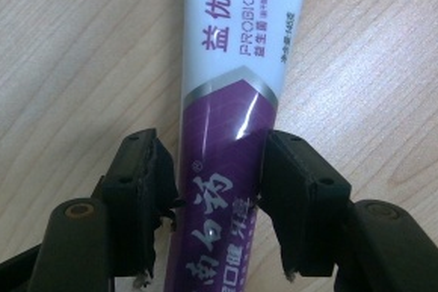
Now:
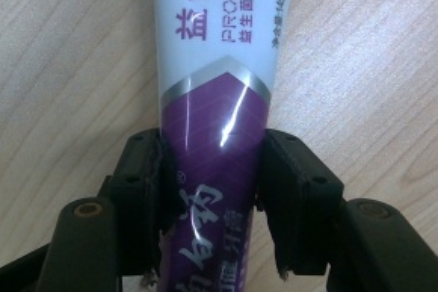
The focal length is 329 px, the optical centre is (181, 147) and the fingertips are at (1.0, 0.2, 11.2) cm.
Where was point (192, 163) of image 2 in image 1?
[209, 155]
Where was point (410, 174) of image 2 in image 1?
[395, 178]
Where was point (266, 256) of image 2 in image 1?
[268, 249]
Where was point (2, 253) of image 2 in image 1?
[24, 242]
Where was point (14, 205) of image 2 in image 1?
[40, 195]
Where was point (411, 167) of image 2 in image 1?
[396, 171]
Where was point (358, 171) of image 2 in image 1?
[349, 174]
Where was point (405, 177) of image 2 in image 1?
[391, 180]
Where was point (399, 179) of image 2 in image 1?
[385, 182]
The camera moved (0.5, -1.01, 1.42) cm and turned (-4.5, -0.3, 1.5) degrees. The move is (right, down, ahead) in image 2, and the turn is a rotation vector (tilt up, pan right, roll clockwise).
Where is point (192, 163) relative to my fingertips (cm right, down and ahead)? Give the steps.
In image 1: (209, 155)
Lens distortion: small
Corrected for the turn = (209, 155) rotated by (4.5, 0.3, -1.5) degrees = (211, 128)
Disparity in y = 128 - 163 = -35 px
Pixels from centre = 128 - 147 = -19 px
Depth = (focal length × move down - pixels from centre × move ahead) / disparity = (329 × (-1.01) - (-19) × 1.42) / (-35) = (-332.29 - (-26.98)) / (-35) = -305.31 / (-35) = 8.7 cm
Right of the camera = (x - centre x) × depth / focal length = (192 - 181) × 8.7 / 329 = 0.3 cm
Down from the camera = (y - centre y) × depth / focal length = (163 - 147) × 8.7 / 329 = 0.4 cm
Offset = (right, down, depth) - fingertips = (0.3, 0.4, 8.7) - (1.0, 0.2, 11.2) = (-0.7, 0.2, -2.5) cm
Is that point where the fingertips would close? yes
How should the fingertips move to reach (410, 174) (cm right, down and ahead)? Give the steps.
In image 1: (395, 178)
Lens distortion: small
Corrected for the turn = (395, 178) rotated by (4.5, 0.3, -1.5) degrees = (397, 147)
Disparity in y = 147 - 174 = -27 px
Pixels from centre = 147 - 147 = 0 px
Depth = (focal length × move down - pixels from centre × move ahead) / disparity = (329 × (-1.01) - 0 × 1.42) / (-27) = (-332.29 - 0) / (-27) = -332.29 / (-27) = 12.3 cm
Right of the camera = (x - centre x) × depth / focal length = (410 - 181) × 12.3 / 329 = 8.6 cm
Down from the camera = (y - centre y) × depth / focal length = (174 - 147) × 12.3 / 329 = 1.0 cm
Offset = (right, down, depth) - fingertips = (8.6, 1.0, 12.3) - (1.0, 0.2, 11.2) = (7.6, 0.8, 1.1) cm
Is that point where the fingertips would close? no
